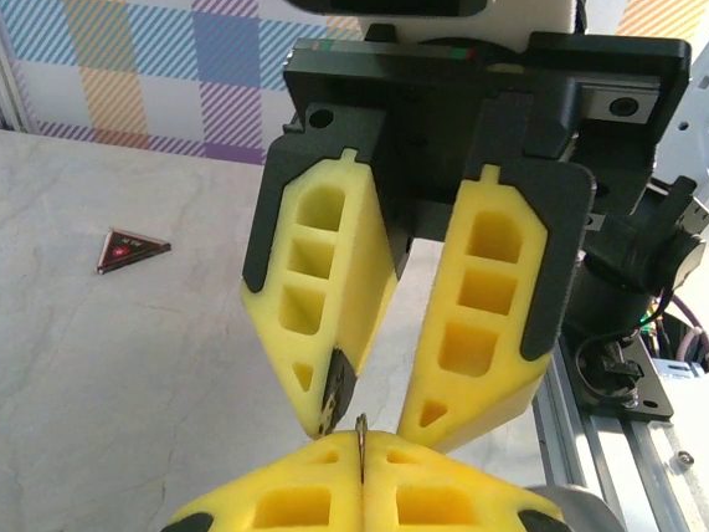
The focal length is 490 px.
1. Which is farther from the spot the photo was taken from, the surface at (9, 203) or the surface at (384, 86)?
the surface at (9, 203)
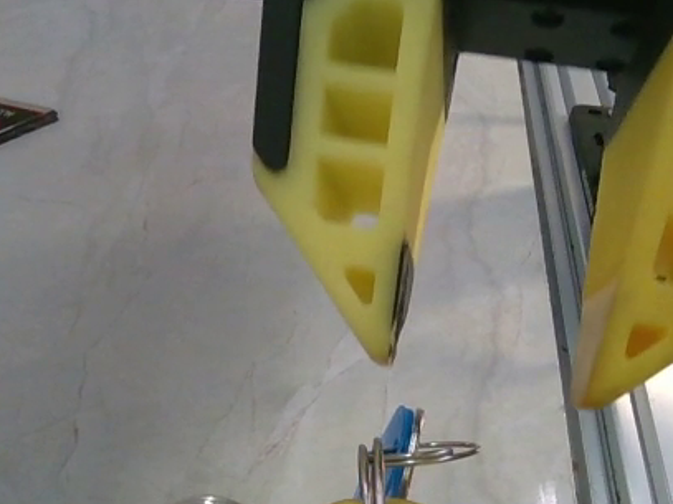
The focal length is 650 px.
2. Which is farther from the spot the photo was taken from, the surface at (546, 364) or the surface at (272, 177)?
the surface at (546, 364)
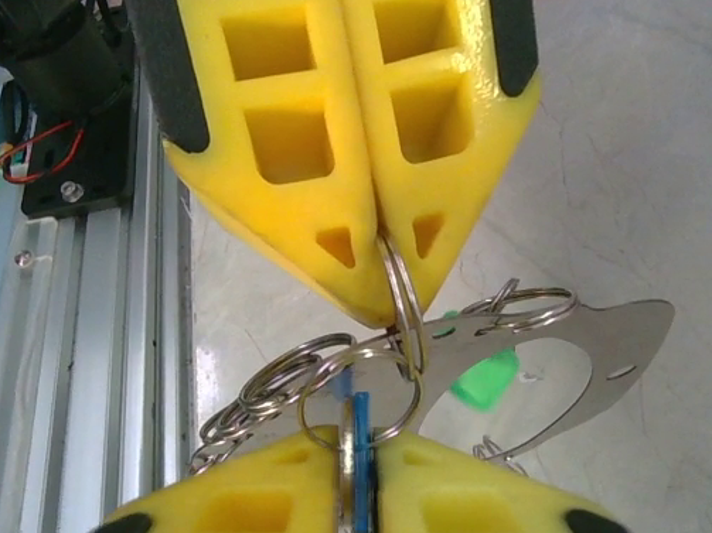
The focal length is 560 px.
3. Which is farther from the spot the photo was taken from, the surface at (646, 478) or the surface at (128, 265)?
the surface at (128, 265)
